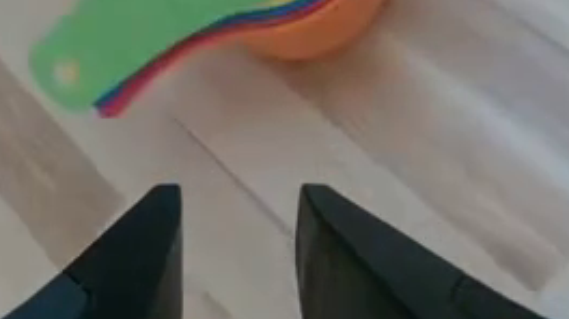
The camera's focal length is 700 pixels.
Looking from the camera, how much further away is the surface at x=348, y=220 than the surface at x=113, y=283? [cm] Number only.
2.4
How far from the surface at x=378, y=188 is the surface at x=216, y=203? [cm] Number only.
6.8
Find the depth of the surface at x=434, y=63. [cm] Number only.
29.1
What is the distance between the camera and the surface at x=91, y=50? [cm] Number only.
27.7
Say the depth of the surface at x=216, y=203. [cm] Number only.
30.5
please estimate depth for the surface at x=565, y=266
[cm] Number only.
26.5
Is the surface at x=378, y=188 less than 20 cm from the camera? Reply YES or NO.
NO
